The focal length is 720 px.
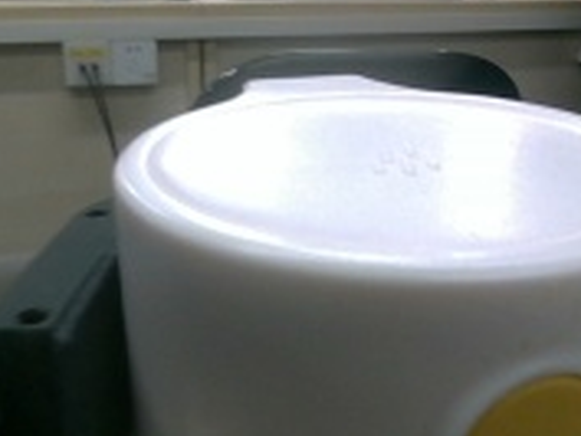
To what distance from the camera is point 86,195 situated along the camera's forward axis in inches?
57.81

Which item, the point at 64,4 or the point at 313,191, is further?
the point at 64,4

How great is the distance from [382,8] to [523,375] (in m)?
1.515

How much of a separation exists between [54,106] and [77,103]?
0.043m

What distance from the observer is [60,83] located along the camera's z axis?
4.488 ft

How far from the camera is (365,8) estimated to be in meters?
1.481

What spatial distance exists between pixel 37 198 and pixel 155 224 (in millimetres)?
1462

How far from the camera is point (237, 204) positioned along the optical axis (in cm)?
6.5

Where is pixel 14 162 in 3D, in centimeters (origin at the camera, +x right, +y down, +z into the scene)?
(-53.6, -10.9, 139.9)

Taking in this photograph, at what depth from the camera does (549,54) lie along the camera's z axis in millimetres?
1635

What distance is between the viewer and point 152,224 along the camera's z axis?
0.213ft

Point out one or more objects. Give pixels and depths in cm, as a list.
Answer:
- white-capped jar [402,342]: 5.6 cm

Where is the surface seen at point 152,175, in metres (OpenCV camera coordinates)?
(-0.014, -0.004, 0.071)

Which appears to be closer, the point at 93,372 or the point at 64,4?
the point at 93,372

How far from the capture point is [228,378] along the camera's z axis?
0.205 feet

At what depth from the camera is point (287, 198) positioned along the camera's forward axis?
6.6 cm

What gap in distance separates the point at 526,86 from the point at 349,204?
5.615 ft
